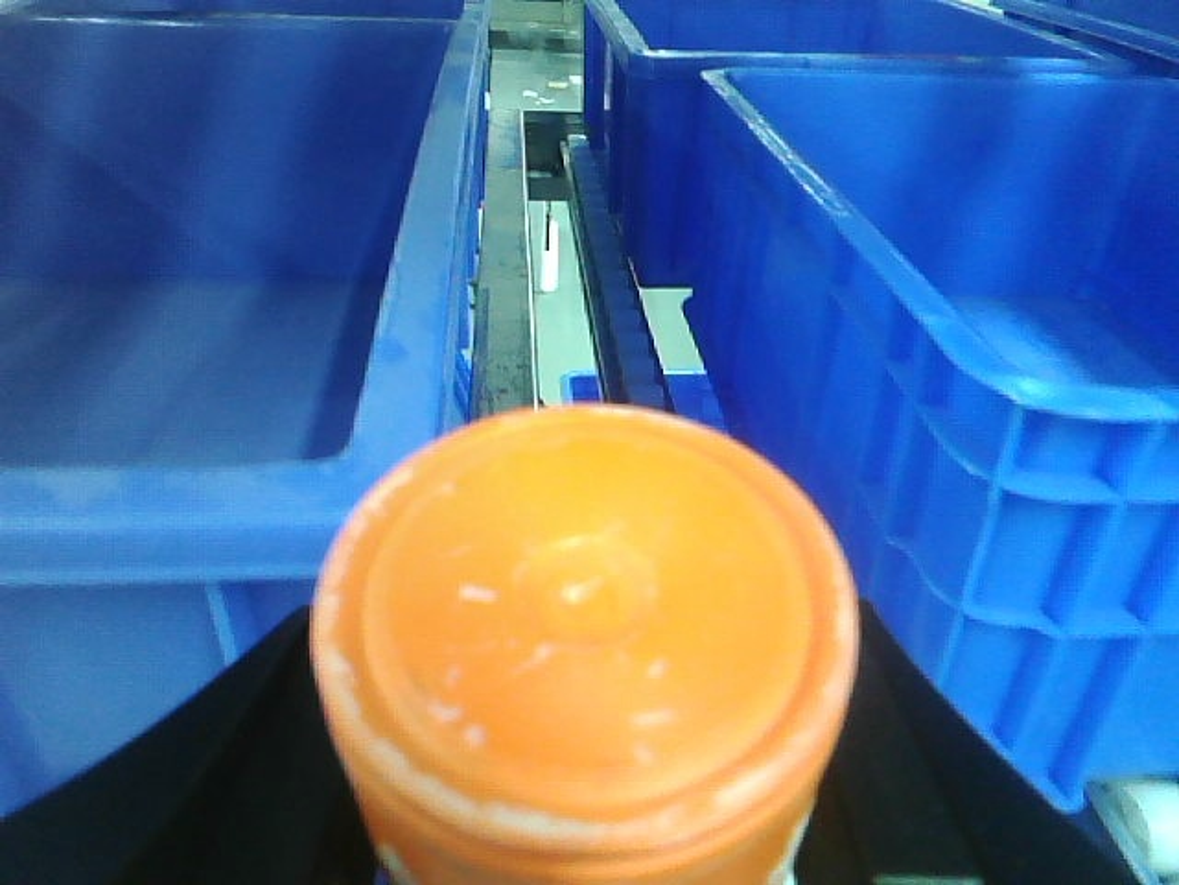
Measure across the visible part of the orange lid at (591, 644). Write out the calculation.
Physical size ≈ 4.9 cm
Edge pixels: (312, 644), (857, 644)
Apparent size = 857 − 312 = 545 px
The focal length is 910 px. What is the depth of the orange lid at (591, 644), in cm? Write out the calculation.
Distance = focal length × physical size ÷ apparent size = 910 × 4.9 ÷ 545 = 8.2 cm
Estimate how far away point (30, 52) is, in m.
0.54
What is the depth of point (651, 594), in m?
0.08
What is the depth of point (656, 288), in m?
0.65
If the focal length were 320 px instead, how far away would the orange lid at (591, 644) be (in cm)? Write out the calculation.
Distance = focal length × physical size ÷ apparent size = 320 × 4.9 ÷ 545 = 2.9 cm
